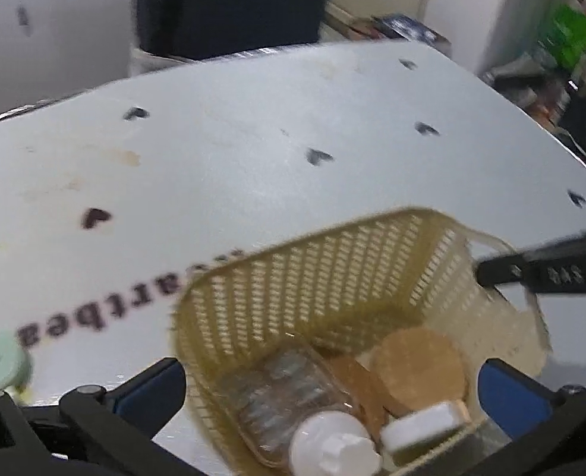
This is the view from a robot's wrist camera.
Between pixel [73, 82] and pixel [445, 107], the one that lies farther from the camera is pixel [73, 82].
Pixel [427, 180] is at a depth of 0.454 meters.
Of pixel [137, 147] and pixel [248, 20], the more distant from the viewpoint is pixel [248, 20].
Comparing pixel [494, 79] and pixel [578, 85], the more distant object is pixel [494, 79].
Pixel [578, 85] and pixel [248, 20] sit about 1.347 meters from each other.
